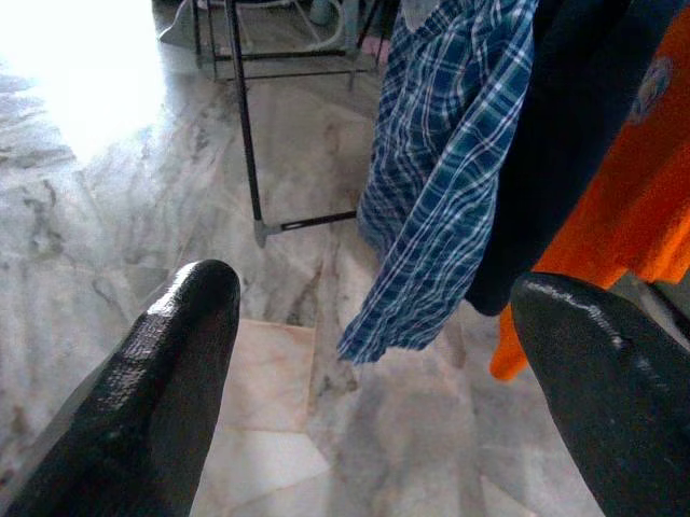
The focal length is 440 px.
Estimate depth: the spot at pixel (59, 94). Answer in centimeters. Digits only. 121.7
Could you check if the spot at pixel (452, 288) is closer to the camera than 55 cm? Yes
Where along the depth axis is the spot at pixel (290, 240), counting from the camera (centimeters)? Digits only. 101.5
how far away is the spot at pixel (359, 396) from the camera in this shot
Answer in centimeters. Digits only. 81.9
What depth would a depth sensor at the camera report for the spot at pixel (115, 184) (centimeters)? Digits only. 103.6
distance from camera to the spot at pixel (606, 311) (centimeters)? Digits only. 7.5
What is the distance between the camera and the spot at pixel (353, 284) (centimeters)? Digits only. 96.8
